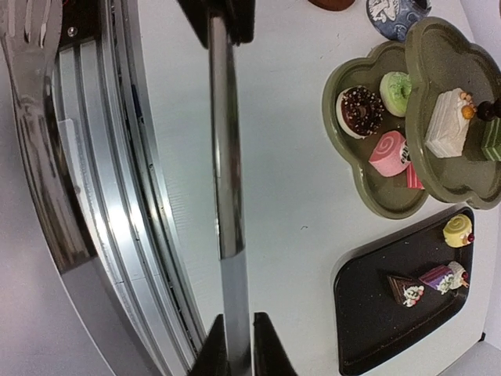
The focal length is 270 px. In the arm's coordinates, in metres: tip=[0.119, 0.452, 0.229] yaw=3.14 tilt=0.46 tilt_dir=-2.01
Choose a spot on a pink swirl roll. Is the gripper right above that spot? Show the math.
Pink swirl roll: pixel (390, 160)
Where the gripper would land: (204, 224)
Gap right in the image ≈ 0.237 m
Gap up in the image ≈ 0.075 m
Image right, in the arm's axes = (cos(yaw), sin(yaw)) = (cos(3.14), sin(3.14)) = (-1.000, 0.002)
Image up, in the arm's axes = (-sin(yaw), cos(yaw)) = (-0.002, -1.000)
Move = gap right × image right + gap up × image up = 0.237 × (-1.000, 0.002) + 0.075 × (-0.002, -1.000) = (-0.237, -0.075) m
New position = tip + move = (0.119, 0.452) + (-0.237, -0.075) = (-0.118, 0.377) m
Length of the move = √((-0.237)² + (-0.075)²) = 0.249 m
Lined up (within 0.02 m)? 0.249 ≥ 0.02, so no
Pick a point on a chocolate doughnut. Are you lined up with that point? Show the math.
Chocolate doughnut: pixel (358, 107)
Where the gripper would land: (204, 224)
Gap right in the image ≈ 0.192 m
Gap up in the image ≈ 0.141 m
Image right, in the arm's axes = (cos(yaw), sin(yaw)) = (cos(3.14), sin(3.14)) = (-1.000, 0.002)
Image up, in the arm's axes = (-sin(yaw), cos(yaw)) = (-0.002, -1.000)
Move = gap right × image right + gap up × image up = 0.192 × (-1.000, 0.002) + 0.141 × (-0.002, -1.000) = (-0.192, -0.141) m
New position = tip + move = (0.119, 0.452) + (-0.192, -0.141) = (-0.073, 0.311) m
Length of the move = √((-0.192)² + (-0.141)²) = 0.238 m
Lined up (within 0.02 m)? 0.238 ≥ 0.02, so no
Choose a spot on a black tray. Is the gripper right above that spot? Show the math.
Black tray: pixel (376, 328)
Where the gripper would land: (204, 224)
Gap right in the image ≈ 0.282 m
Gap up in the image ≈ -0.211 m
Image right, in the arm's axes = (cos(yaw), sin(yaw)) = (cos(3.14), sin(3.14)) = (-1.000, 0.002)
Image up, in the arm's axes = (-sin(yaw), cos(yaw)) = (-0.002, -1.000)
Move = gap right × image right + gap up × image up = 0.282 × (-1.000, 0.002) + (-0.211) × (-0.002, -1.000) = (-0.282, 0.212) m
New position = tip + move = (0.119, 0.452) + (-0.282, 0.212) = (-0.163, 0.664) m
Length of the move = √((-0.282)² + 0.212²) = 0.353 m
Lined up (within 0.02 m)? 0.353 ≥ 0.02, so no
